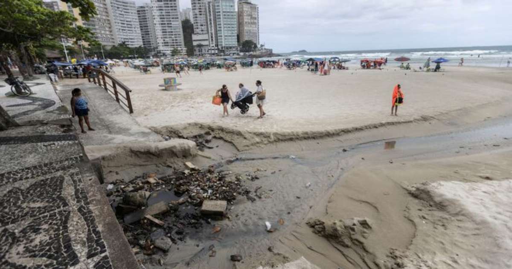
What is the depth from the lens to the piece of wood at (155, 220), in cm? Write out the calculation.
Edge pixels: (144, 215), (164, 225)
True size parallel to the image plane ~ 34.8 cm
Size in pixels = sqrt((164 - 144)**2 + (225 - 215)**2) = 22 px
Focal length ~ 250 px
Distance = focal length * true size / size in pixels = 250 * 34.8 / 22 = 395.5 cm
